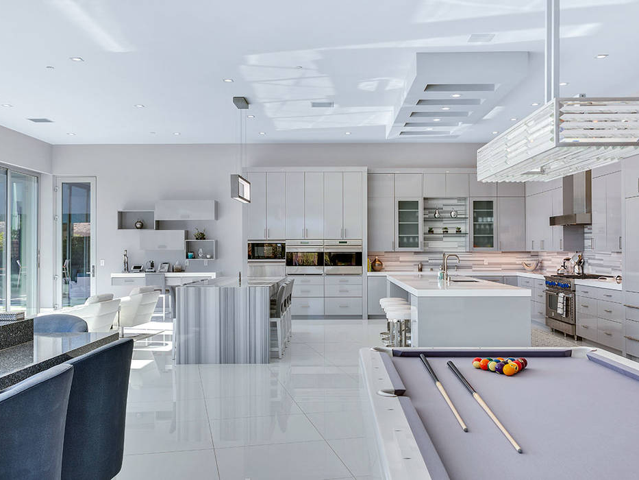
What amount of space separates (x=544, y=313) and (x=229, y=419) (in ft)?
17.4

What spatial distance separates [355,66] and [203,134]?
12.7 ft

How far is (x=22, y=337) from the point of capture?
8.25 ft

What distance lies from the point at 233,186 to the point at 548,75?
3.94m

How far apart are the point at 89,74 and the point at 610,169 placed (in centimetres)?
623

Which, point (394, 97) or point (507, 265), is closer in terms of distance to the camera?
point (394, 97)

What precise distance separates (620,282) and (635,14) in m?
3.43

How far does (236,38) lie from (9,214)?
5905 mm

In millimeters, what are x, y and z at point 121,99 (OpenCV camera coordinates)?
(-2492, -1774, 6166)

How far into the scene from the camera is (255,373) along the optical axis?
4899 millimetres

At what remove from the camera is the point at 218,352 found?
17.4 feet

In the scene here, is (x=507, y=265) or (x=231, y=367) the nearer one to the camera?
(x=231, y=367)

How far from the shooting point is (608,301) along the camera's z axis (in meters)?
5.59

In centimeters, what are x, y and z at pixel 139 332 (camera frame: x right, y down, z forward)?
(-267, 137, 725)

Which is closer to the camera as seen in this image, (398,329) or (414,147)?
(398,329)

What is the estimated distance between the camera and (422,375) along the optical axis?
224 cm

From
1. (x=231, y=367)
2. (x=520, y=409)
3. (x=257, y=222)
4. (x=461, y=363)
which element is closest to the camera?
(x=520, y=409)

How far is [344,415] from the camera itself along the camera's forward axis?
3.66 metres

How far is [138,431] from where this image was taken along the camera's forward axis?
11.2 feet

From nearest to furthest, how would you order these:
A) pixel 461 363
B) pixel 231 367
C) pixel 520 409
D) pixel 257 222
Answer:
1. pixel 520 409
2. pixel 461 363
3. pixel 231 367
4. pixel 257 222

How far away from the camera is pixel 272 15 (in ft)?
12.8

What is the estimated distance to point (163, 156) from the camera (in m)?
8.95

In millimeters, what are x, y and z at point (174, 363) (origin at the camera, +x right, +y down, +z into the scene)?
(-1566, 1342, 5292)
